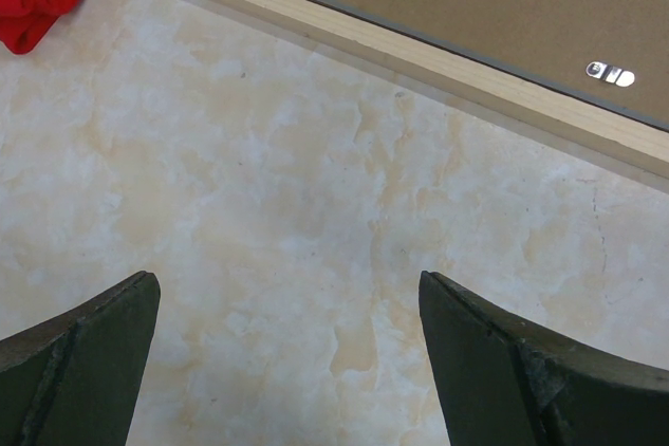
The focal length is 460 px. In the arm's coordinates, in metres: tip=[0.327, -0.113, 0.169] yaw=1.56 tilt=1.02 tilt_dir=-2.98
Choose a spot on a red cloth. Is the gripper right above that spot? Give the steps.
Red cloth: at (17, 1)
Where the gripper would land: (350, 286)
Offset right in the picture ≈ -0.217 m
Offset up in the picture ≈ 0.192 m
Picture right, in the arm's axes = (cos(yaw), sin(yaw)) = (cos(1.56), sin(1.56)) = (0.011, 1.000)
Picture up, in the arm's axes = (-sin(yaw), cos(yaw)) = (-1.000, 0.011)
Move = offset right · picture right + offset up · picture up = -0.217 · (0.011, 1.000) + 0.192 · (-1.000, 0.011) = (-0.194, -0.215) m
Target = tip + move = (0.327, -0.113) + (-0.194, -0.215) = (0.133, -0.328) m
Distance to move = √((-0.194)² + (-0.215)²) = 0.290 m
Lined up (within 0.02 m)? 0.290 ≥ 0.02, so no
